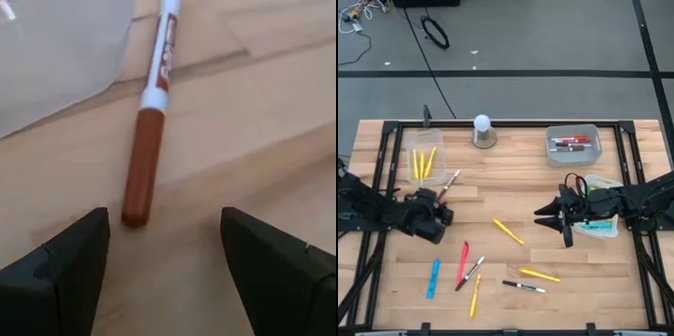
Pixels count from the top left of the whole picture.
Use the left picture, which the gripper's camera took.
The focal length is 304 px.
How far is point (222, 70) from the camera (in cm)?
14.5
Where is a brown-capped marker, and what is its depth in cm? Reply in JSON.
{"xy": [151, 135], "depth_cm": 11.6}
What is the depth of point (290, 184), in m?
0.122
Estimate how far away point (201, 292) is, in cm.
10.2
